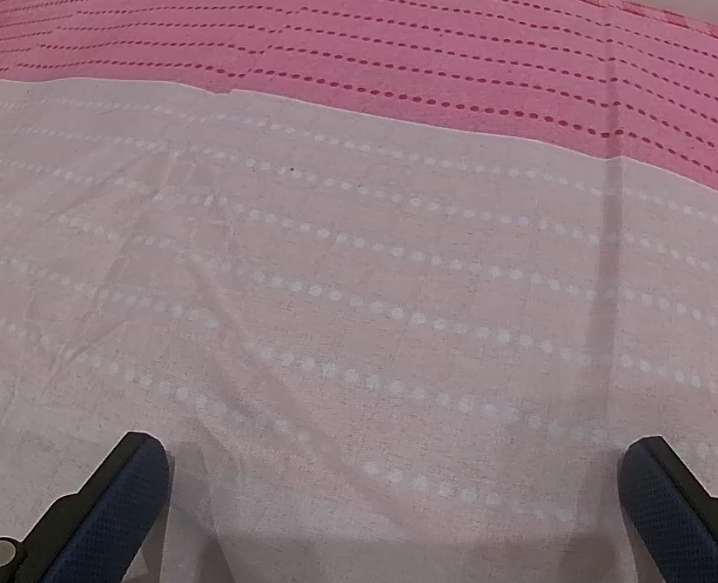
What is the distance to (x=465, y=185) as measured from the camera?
0.160 m

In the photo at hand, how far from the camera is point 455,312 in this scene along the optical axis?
13.4cm

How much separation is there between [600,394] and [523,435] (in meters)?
0.022

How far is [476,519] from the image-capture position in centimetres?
10.3

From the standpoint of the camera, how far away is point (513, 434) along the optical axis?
11.4cm

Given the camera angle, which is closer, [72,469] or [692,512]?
[692,512]

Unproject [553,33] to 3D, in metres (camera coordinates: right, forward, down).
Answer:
(0.088, 0.214, -0.119)

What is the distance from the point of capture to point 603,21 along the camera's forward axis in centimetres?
22.2

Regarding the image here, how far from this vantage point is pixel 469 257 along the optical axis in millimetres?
144

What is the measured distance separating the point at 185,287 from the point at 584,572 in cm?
12.2

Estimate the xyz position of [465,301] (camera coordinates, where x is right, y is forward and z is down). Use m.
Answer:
(0.027, 0.136, 0.003)

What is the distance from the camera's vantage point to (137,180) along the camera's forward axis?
0.169m

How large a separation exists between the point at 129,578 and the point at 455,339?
0.095 m

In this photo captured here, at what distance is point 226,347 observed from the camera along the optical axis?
131 millimetres

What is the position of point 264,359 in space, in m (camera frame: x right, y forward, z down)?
(-0.023, 0.128, 0.017)

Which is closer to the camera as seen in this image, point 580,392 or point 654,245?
point 580,392

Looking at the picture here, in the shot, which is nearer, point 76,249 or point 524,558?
point 524,558

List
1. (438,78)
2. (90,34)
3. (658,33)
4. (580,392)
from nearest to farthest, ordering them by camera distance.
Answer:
(580,392) < (438,78) < (658,33) < (90,34)

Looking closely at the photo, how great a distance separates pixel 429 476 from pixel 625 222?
0.097 meters

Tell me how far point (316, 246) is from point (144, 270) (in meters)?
0.051

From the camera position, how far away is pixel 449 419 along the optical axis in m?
0.117

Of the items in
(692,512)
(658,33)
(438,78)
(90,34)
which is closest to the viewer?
(692,512)
